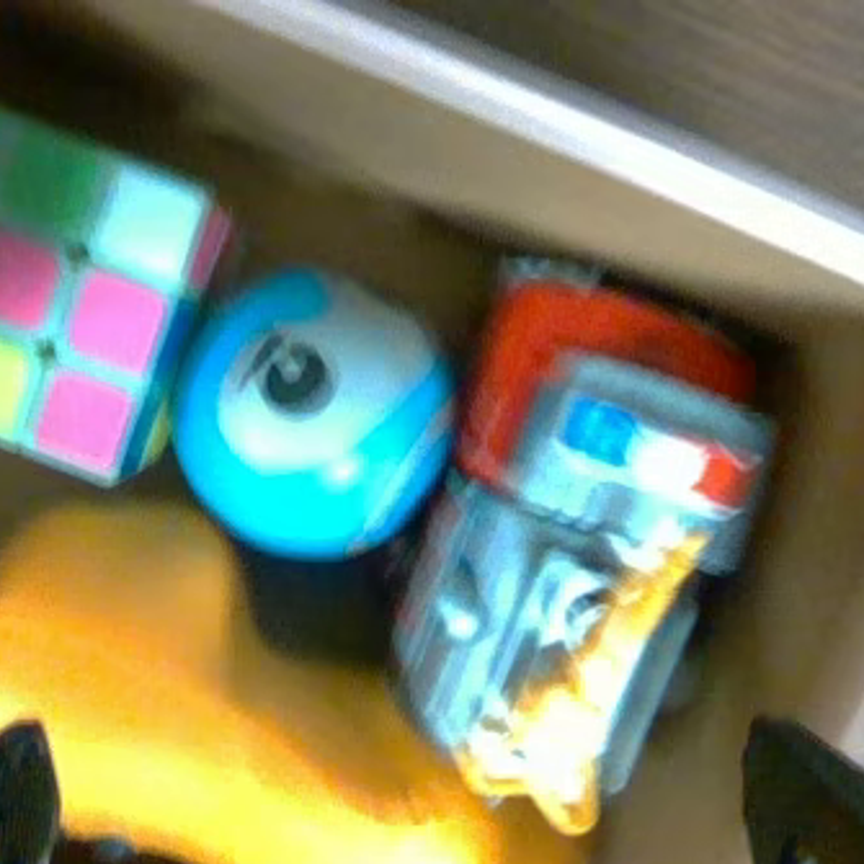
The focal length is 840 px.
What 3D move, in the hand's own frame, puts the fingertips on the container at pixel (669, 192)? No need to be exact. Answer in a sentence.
It's 4 centimetres right, 6 centimetres up and 5 centimetres forward.
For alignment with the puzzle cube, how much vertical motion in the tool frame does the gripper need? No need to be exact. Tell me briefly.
3 centimetres up relative to the gripper axis.
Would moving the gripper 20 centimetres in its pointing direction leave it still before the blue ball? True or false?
False.
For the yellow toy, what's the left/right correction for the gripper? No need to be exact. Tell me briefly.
Roughly 4 centimetres left for the yellow toy.
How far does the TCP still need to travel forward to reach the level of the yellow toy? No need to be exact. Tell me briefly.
Approximately 5 centimetres.
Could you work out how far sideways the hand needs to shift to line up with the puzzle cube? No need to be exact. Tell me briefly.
Should be 6 centimetres left.
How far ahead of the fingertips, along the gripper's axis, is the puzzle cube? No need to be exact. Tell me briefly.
About 8 centimetres, forward only.
